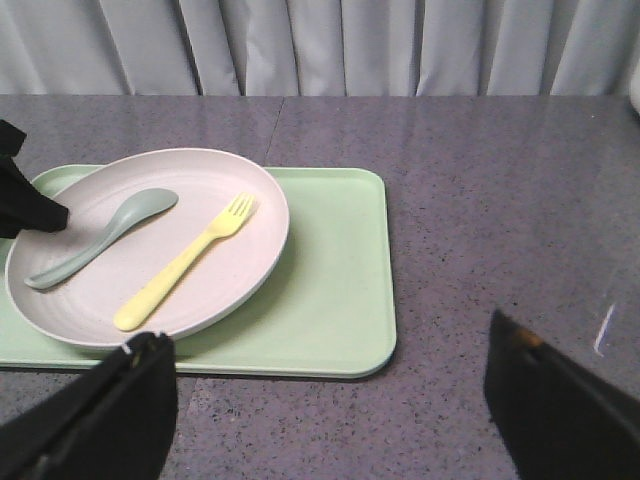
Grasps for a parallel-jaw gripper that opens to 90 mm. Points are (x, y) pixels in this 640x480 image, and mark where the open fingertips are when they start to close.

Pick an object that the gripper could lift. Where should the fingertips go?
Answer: [[370, 256], [401, 258]]

